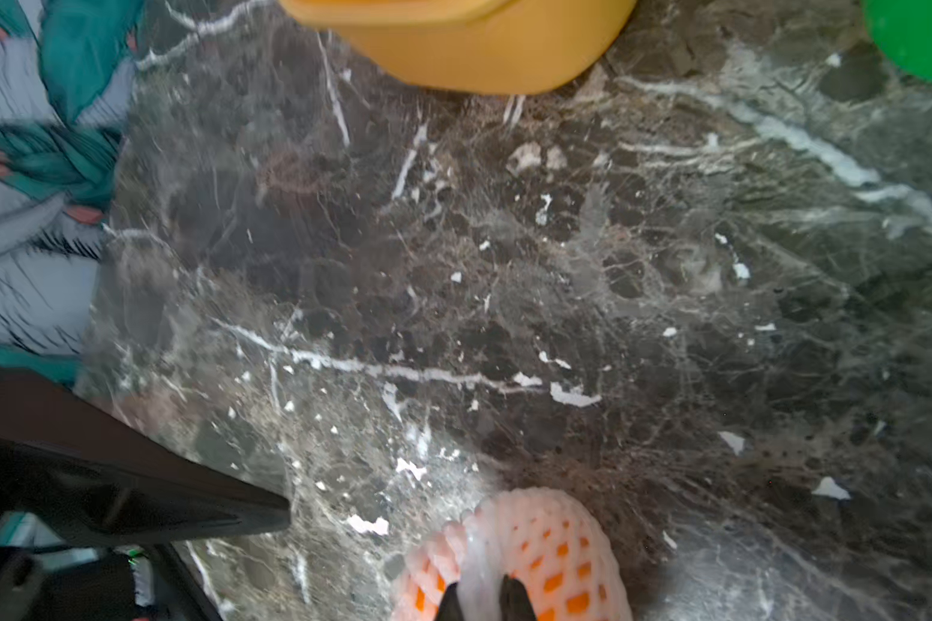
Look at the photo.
**Question:** Which way, and how far, should the hand shift sideways to be centered on the yellow tub at [503, 47] (mm)?
**Answer:** 7 millimetres right

**Question:** Vertical misalignment, gripper frame, to the yellow tub at [503, 47]: how much and which way?
Options: 119 millimetres down | 119 millimetres up
**Answer:** 119 millimetres up

**Question:** Report the distance the yellow tub at [503, 47] lies ahead of the fingertips along the gripper's heading.
Options: 74 millimetres | 113 millimetres | 170 millimetres
**Answer:** 113 millimetres

